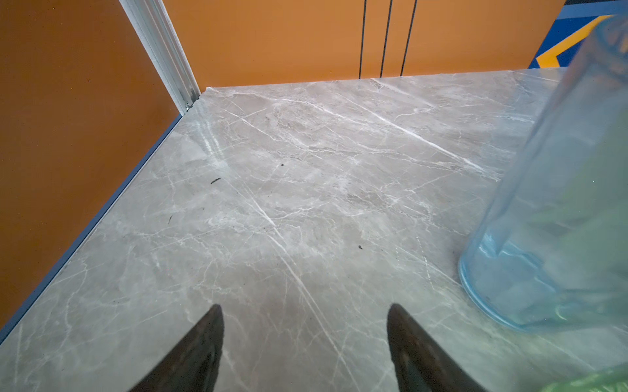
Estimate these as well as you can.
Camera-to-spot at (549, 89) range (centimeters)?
about 30.2 cm
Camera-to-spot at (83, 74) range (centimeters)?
about 27.2 cm
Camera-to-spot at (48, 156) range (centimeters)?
about 23.3 cm
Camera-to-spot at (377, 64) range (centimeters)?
about 38.9 cm
